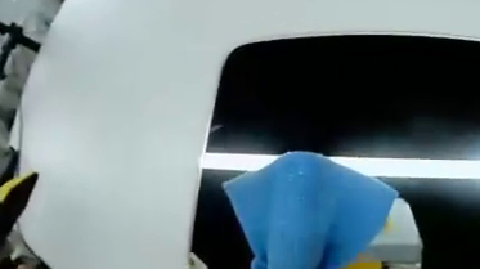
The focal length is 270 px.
required jaw opening for the blue cleaning cloth: 2.1 inches
